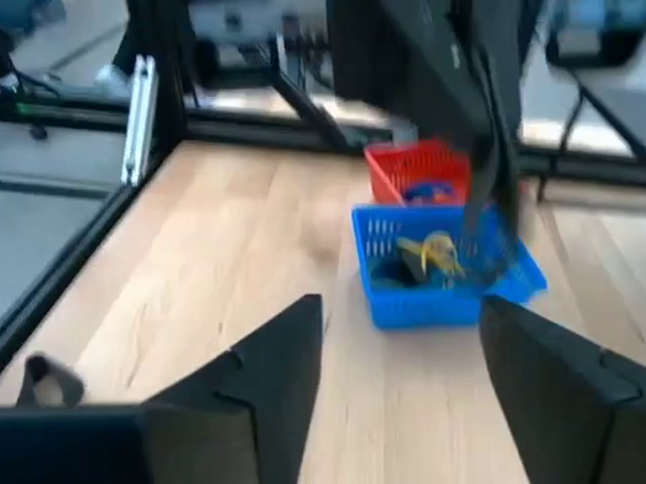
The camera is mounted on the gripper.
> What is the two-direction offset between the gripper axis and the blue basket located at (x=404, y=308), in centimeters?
right 1.9 cm and down 12.1 cm
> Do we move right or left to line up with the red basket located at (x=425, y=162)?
right
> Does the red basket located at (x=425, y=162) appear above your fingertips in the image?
yes
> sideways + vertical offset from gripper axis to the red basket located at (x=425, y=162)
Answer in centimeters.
right 6.1 cm and down 4.3 cm
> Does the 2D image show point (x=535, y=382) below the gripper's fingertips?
yes
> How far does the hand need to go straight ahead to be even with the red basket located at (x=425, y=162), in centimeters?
44.3 cm
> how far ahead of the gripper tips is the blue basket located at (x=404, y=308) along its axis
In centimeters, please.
21.7 cm
